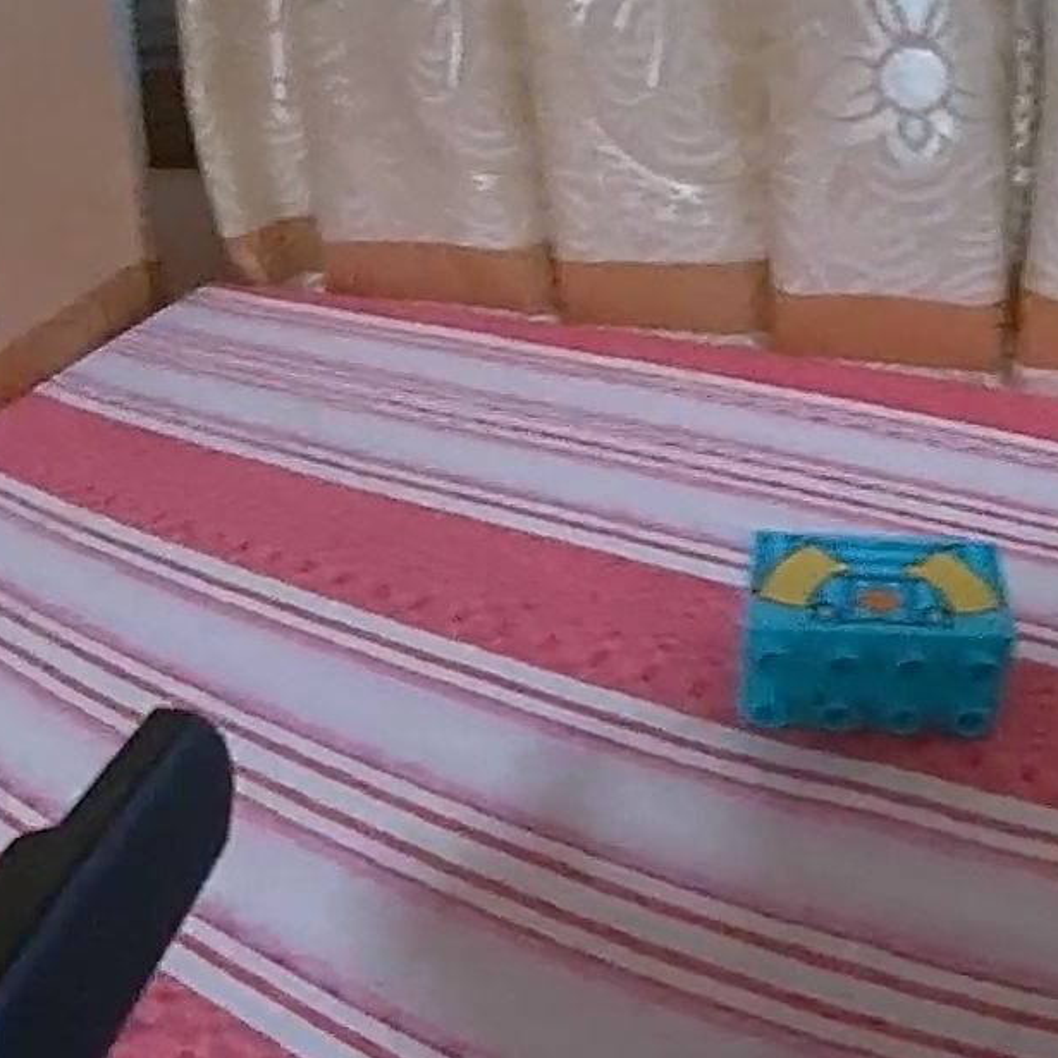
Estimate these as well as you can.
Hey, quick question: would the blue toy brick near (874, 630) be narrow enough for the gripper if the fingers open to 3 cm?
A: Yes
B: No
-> B
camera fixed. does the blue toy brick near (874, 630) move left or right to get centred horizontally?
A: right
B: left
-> B
